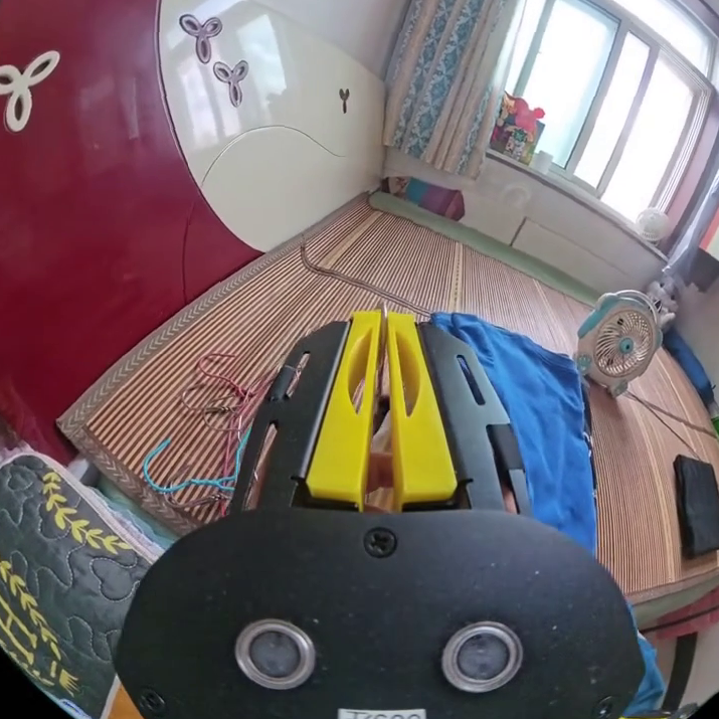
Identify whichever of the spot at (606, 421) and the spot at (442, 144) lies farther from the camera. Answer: spot at (442, 144)
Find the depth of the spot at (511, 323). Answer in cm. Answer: 95.6
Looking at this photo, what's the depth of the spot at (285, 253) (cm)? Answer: 80.0
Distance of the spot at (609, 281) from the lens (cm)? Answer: 154.3
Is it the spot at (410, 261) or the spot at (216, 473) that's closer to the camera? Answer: spot at (216, 473)
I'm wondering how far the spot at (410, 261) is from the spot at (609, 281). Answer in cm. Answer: 173.0
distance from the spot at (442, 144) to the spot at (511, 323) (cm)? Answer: 120.0
